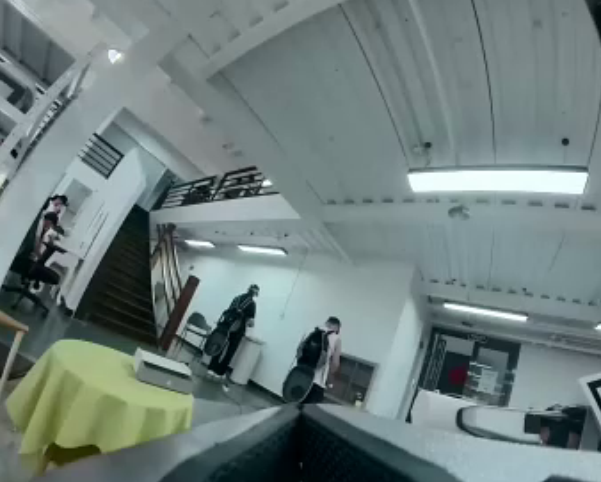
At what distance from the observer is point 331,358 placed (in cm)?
273.1

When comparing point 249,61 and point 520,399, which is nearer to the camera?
point 249,61

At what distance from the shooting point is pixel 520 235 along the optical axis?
7.693ft

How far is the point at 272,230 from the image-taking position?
14.696 ft

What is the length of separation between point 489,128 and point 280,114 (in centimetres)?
170.2

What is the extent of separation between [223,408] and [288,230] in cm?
271.4

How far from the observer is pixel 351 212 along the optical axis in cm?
308.5

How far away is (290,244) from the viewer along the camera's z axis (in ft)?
16.082

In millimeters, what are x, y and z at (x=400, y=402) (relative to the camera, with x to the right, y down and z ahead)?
(1798, 2817, 4049)

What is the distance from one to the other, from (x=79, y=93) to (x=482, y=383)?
682.6 centimetres

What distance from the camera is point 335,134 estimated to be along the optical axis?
2.310 meters

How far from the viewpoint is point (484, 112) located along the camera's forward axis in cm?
156.2

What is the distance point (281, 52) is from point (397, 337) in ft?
11.206

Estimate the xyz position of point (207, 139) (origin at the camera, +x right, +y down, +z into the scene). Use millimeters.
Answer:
(-2956, -3295, 8162)

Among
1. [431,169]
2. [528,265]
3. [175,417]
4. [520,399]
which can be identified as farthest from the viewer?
[520,399]

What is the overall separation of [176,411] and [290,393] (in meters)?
2.106

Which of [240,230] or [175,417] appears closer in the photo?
[175,417]

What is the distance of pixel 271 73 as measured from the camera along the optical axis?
1.974 m

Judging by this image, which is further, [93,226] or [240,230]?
[240,230]

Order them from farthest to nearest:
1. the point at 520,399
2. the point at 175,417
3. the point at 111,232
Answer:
1. the point at 520,399
2. the point at 111,232
3. the point at 175,417

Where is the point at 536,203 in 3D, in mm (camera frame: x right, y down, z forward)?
(2078, -380, 1945)

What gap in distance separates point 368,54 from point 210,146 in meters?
7.721

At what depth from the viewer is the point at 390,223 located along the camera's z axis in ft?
10.376
